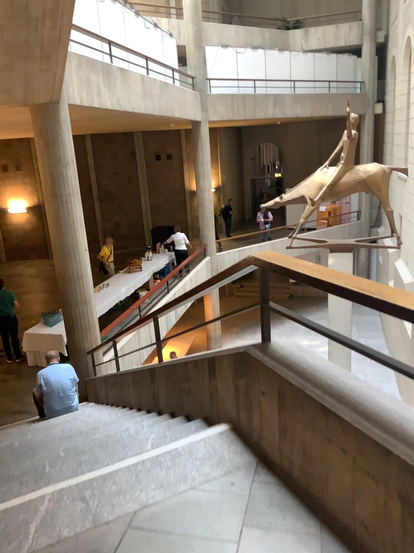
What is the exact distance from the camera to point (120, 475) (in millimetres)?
2127

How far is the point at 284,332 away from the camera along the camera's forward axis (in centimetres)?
228

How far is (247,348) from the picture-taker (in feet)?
7.45

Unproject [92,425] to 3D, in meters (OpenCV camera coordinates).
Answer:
(-0.96, 1.31, 3.86)

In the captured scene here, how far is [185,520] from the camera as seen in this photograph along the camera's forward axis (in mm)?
1843

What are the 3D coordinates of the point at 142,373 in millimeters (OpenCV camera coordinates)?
(-546, 883, 3920)

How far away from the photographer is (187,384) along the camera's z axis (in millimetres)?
3045

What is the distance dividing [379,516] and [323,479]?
27cm

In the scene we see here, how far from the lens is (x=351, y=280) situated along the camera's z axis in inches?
63.1

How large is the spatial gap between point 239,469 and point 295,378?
1.90 ft

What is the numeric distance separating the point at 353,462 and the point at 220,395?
1.07m

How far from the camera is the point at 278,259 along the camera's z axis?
6.37 ft

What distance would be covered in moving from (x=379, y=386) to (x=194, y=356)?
1.26m

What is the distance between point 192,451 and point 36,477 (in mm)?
942

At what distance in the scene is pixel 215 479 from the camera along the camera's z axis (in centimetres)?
206

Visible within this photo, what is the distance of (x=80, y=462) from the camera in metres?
2.61

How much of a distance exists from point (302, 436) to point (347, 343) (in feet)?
1.46

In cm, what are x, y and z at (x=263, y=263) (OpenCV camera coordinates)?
(25, -3, 199)
